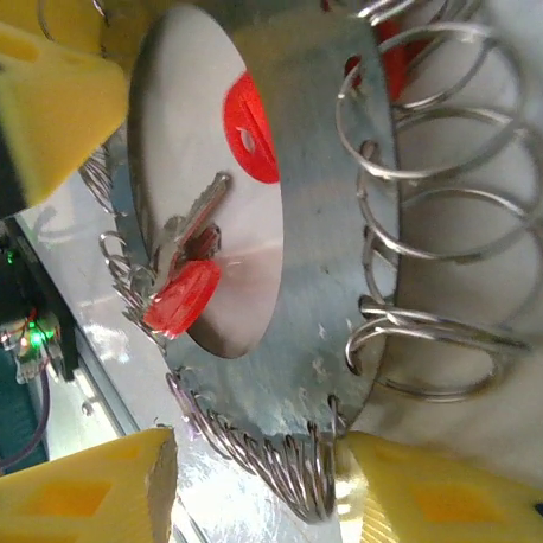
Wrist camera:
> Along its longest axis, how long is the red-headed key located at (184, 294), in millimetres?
Around 27 mm.
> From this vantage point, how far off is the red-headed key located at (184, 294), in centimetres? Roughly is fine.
Around 13 cm.
